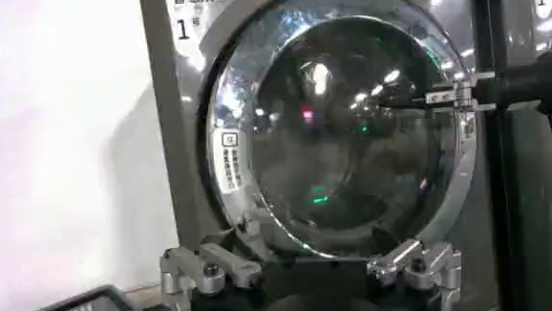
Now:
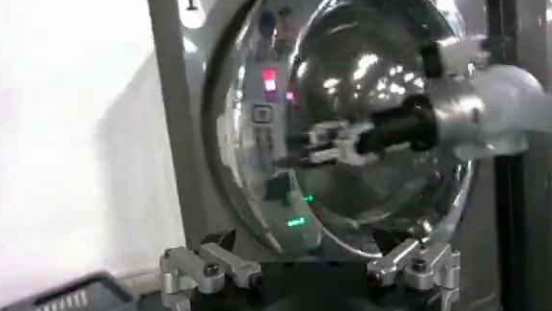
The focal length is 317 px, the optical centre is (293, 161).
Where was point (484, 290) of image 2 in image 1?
[485, 307]
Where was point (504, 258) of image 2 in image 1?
[503, 272]
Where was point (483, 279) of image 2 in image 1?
[481, 293]
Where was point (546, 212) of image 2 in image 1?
[544, 225]
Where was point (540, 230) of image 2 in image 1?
[538, 242]
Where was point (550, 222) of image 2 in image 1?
[548, 234]
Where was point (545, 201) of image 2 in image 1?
[542, 213]
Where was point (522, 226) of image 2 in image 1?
[520, 238]
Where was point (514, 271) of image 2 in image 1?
[514, 284]
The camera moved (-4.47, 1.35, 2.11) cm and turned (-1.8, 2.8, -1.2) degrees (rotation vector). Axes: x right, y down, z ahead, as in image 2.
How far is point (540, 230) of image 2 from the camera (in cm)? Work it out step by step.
Same point in image 1: (538, 242)
Lens distortion: small
Without the rotation = (538, 242) rotated by (1.8, -2.8, 1.2) degrees = (511, 234)
Parallax in x = 511 - 540 = -29 px
Pixels from centre = 511 - 293 = 218 px
Depth = (focal length * move right - pixels from centre * move ahead) / parallax = (317 * (-4.47) - 218 * 2.11) / (-29) = (-1416.99 - 459.98) / (-29) = -1876.97 / (-29) = 64.7 cm
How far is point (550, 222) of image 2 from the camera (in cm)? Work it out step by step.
Same point in image 1: (548, 234)
Lens distortion: small
Without the rotation = (548, 234) rotated by (1.8, -2.8, 1.2) degrees = (520, 226)
Parallax in x = 520 - 550 = -30 px
Pixels from centre = 520 - 293 = 227 px
Depth = (focal length * move right - pixels from centre * move ahead) / parallax = (317 * (-4.47) - 227 * 2.11) / (-30) = (-1416.99 - 478.97) / (-30) = -1895.96 / (-30) = 63.2 cm
